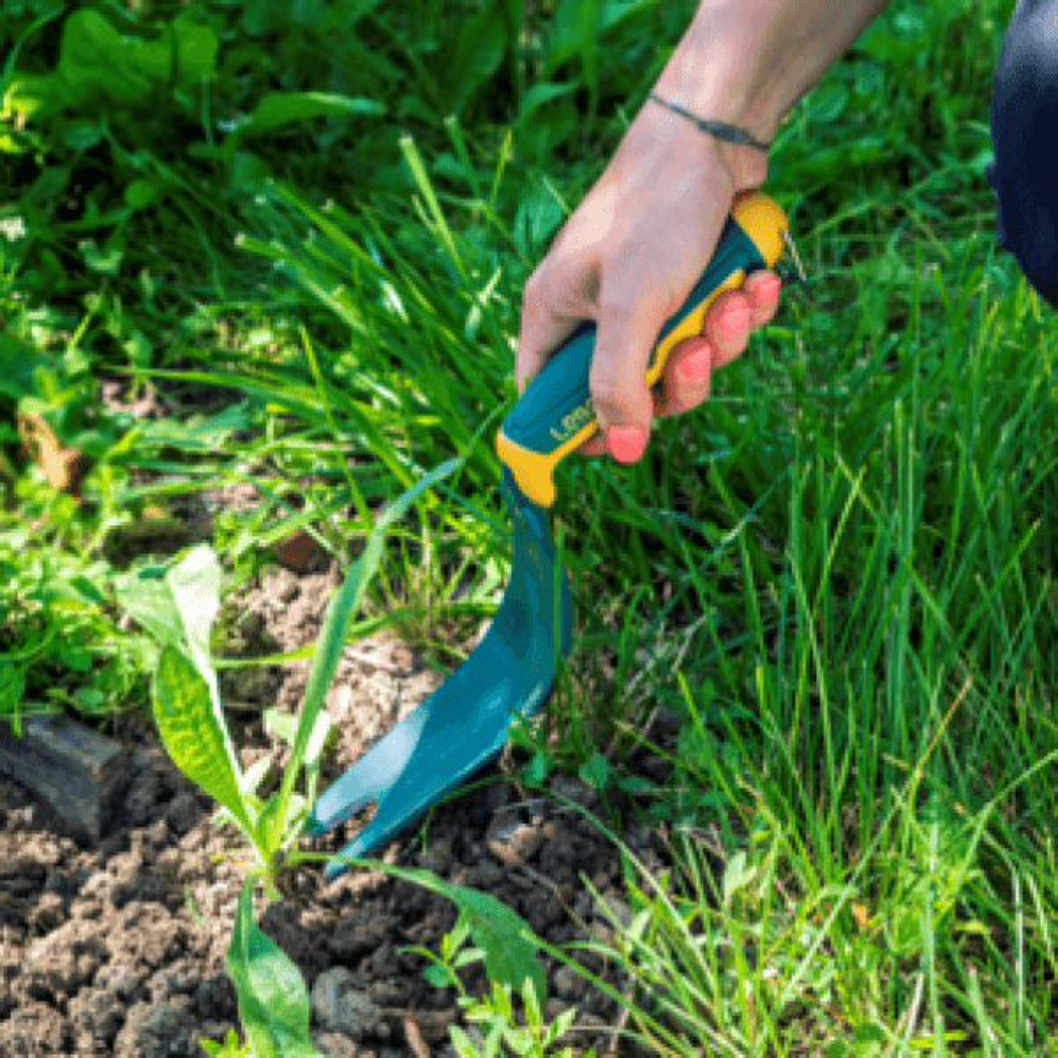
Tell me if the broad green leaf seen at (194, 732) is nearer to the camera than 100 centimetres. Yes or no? yes
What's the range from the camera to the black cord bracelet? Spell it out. sixty-four centimetres
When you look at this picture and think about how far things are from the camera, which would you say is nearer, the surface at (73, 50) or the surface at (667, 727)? the surface at (667, 727)
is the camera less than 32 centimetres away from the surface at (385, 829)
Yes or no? no
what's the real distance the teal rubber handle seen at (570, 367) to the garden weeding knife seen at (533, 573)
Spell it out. ten centimetres
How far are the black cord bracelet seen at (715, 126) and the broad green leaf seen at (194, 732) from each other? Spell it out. thirty-one centimetres
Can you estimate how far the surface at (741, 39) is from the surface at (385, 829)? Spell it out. thirty-four centimetres
